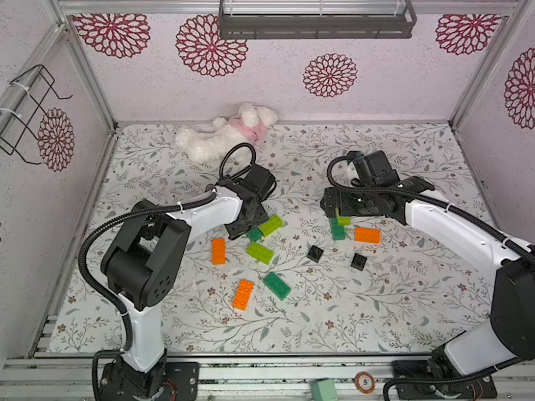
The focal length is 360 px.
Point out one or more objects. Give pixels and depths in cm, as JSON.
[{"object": "dark green lego brick", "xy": [338, 230], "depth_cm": 96.7}, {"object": "orange lego brick", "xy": [241, 299], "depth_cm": 85.1}, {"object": "orange lego brick", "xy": [363, 235], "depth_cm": 95.9}, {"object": "dark green lego brick", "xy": [276, 286], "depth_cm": 87.1}]
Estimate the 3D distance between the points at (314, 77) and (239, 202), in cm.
61.2
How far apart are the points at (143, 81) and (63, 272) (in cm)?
59.0
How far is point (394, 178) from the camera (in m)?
0.694
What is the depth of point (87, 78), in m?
1.098
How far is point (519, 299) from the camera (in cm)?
43.8
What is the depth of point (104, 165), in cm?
116.4
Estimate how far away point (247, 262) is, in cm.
93.3
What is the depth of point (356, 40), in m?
1.050
